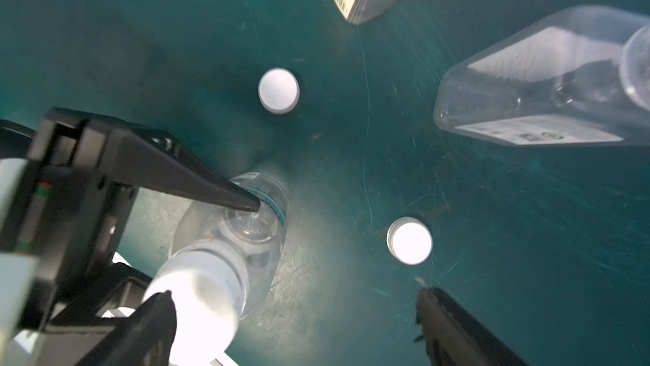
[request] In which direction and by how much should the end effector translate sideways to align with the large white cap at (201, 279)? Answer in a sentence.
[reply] It comes to 34mm to the left.
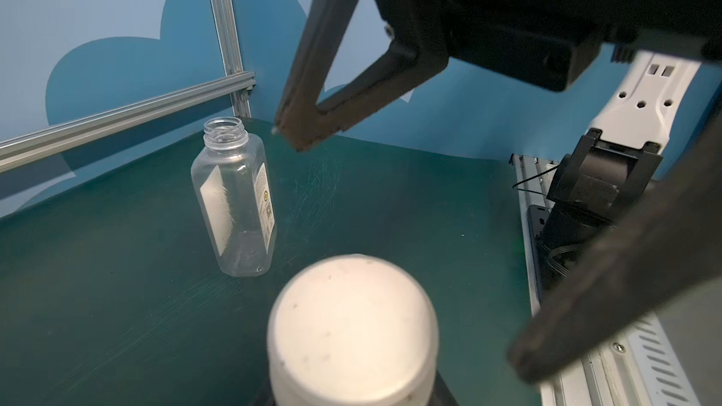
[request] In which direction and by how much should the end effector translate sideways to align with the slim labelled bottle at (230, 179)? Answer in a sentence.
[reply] It comes to 117mm to the left.
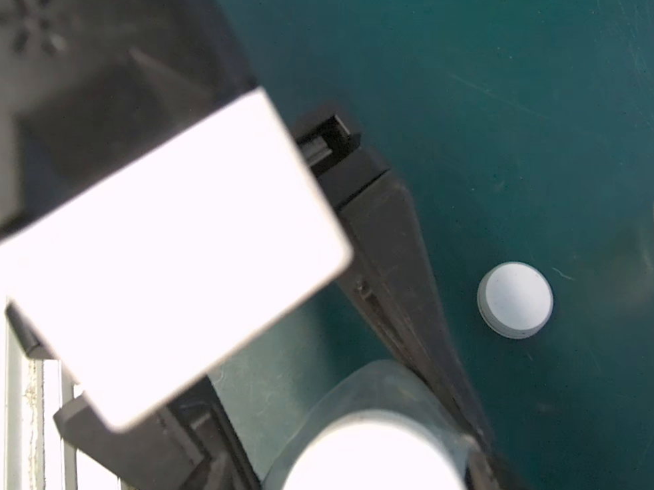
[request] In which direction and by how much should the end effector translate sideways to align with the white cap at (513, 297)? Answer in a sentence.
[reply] It comes to 100mm to the right.
